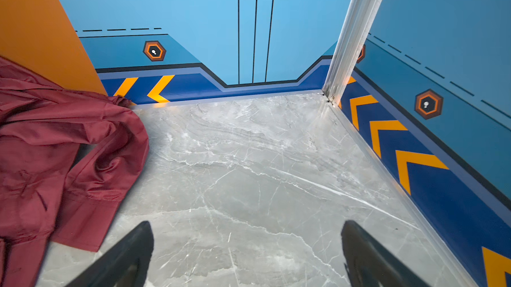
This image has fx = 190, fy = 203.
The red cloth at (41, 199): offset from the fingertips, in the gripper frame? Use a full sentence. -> In the end effector's frame, the offset from the fingertips to the red cloth at (41, 199) is 27.8 cm left, 12.0 cm down and 12.9 cm forward.
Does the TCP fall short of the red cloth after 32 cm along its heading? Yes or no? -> no
